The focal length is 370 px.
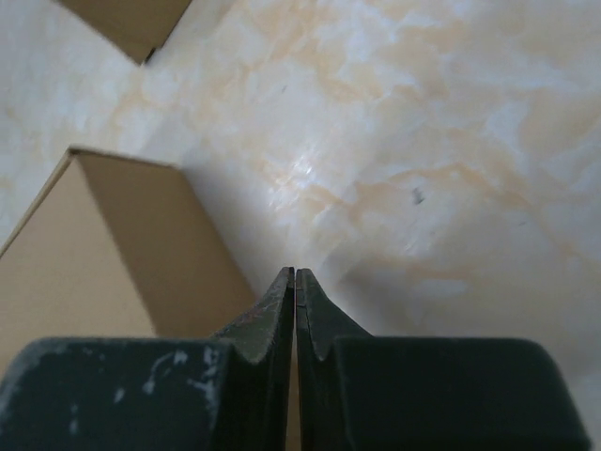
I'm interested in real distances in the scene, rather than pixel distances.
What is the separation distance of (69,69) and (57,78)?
15 millimetres

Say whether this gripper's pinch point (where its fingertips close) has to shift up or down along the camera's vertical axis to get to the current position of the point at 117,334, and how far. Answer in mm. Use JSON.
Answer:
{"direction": "down", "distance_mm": 20}

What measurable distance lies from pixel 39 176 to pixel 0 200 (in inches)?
2.53

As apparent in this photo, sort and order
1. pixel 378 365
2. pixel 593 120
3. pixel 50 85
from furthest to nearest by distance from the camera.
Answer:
pixel 50 85
pixel 593 120
pixel 378 365

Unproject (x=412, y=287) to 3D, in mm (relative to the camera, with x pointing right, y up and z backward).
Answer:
(45, -23, -147)

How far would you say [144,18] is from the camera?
0.20 meters

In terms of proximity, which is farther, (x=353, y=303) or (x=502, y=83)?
(x=353, y=303)

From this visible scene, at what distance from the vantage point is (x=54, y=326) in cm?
16.1

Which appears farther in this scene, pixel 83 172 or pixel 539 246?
pixel 83 172

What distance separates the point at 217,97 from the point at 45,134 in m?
0.17

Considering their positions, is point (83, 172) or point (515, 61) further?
point (83, 172)

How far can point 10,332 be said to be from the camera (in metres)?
0.18

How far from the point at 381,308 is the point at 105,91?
0.718 feet

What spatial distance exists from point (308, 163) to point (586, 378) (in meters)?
0.13

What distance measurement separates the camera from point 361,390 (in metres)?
0.03

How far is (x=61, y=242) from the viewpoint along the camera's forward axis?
0.16 m

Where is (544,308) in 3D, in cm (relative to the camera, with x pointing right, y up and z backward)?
(8.5, -2.8, -12.6)

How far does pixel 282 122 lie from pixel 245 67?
1.47 inches

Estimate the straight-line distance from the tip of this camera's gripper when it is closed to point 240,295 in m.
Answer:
0.04

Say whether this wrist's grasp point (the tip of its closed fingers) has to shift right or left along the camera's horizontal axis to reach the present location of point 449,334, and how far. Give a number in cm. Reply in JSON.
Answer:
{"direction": "right", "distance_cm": 6.1}

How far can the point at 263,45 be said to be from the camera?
17.9 cm

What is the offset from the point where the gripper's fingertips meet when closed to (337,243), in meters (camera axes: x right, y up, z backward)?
(0.020, 0.013, -0.013)

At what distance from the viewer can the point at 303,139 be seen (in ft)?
0.56

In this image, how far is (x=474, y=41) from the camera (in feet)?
0.44

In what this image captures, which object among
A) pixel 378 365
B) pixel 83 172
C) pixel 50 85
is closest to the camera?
pixel 378 365

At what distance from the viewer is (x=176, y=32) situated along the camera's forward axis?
20.7cm

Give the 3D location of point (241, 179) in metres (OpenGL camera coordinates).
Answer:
(-0.030, 0.025, -0.186)
